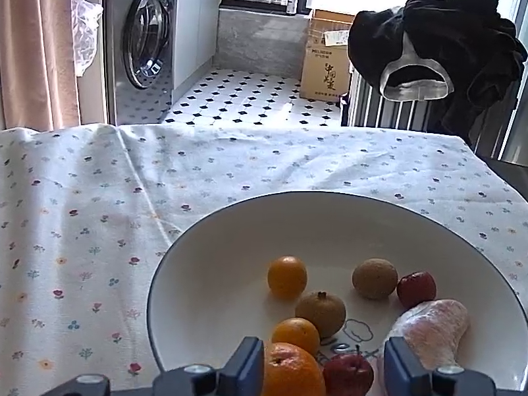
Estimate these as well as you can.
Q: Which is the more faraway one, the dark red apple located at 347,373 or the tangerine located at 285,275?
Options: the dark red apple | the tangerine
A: the tangerine
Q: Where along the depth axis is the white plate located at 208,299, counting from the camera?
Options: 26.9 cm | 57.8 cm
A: 26.9 cm
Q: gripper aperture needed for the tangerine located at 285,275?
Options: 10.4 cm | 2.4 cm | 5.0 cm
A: 2.4 cm
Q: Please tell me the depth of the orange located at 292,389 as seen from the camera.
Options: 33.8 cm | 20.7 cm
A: 20.7 cm
